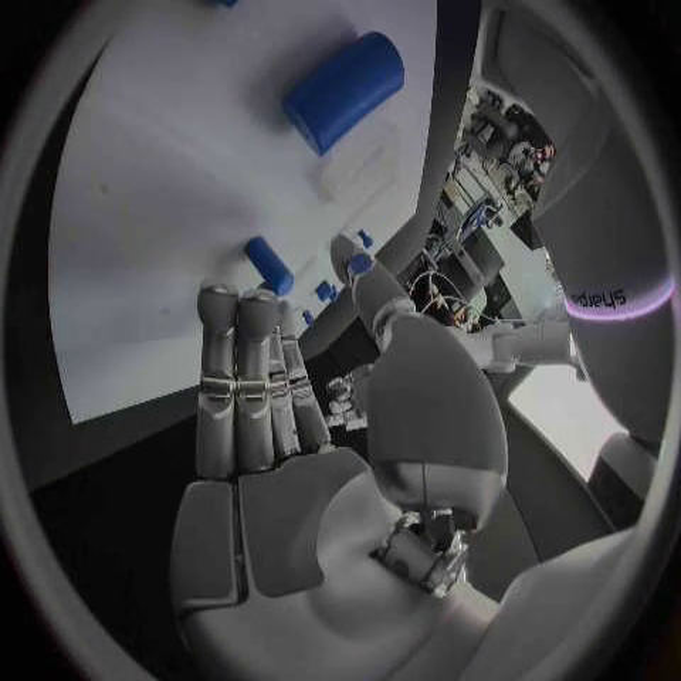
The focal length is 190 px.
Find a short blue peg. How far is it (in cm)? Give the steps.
Location: (266, 266)
Opposite edges: (249, 241), (289, 293)
Apparent size = √((289 - 249)² + (293 - 241)²) = 66 px
Real size ≈ 4.3 cm
Distance = focal length × real size / apparent size = 190 × 4.3 / 66 = 12.4 cm
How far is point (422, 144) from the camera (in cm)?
16.5
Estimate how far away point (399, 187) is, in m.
0.217
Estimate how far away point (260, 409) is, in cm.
8.2
